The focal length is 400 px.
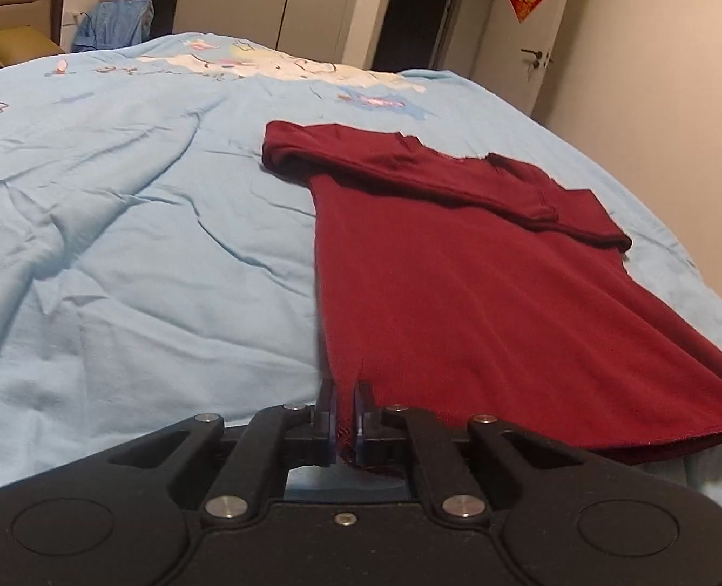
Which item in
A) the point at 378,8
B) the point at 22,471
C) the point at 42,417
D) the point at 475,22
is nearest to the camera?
the point at 22,471

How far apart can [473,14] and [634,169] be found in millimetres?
2864

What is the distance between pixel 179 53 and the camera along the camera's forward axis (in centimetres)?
112.1

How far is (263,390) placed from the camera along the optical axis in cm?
19.2

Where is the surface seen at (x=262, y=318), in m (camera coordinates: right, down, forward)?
(-0.058, 0.015, 0.233)

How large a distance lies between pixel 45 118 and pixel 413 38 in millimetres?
4530

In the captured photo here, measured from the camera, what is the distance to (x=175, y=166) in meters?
0.36

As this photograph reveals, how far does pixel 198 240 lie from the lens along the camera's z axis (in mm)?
274

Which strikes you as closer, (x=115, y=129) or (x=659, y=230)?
(x=115, y=129)

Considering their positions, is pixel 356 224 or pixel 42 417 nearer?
pixel 42 417

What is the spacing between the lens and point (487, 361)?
23.0cm

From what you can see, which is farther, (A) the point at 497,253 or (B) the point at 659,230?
(B) the point at 659,230

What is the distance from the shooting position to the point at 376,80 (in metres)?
1.26

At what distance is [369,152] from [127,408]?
40.3 cm

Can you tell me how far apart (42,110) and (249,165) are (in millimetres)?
421

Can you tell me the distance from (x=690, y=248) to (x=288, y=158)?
5.973ft

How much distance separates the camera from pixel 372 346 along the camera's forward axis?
222mm

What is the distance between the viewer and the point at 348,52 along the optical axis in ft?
8.58

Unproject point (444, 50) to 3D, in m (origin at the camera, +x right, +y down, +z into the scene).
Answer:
(0.931, -2.639, 3.789)

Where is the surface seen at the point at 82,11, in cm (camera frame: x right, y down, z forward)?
(-180.9, -185.9, 167.5)

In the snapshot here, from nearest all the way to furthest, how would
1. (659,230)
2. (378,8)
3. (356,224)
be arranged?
(356,224) < (659,230) < (378,8)

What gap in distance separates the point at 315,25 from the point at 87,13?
1649mm

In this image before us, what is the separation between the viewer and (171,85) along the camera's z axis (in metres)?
0.70
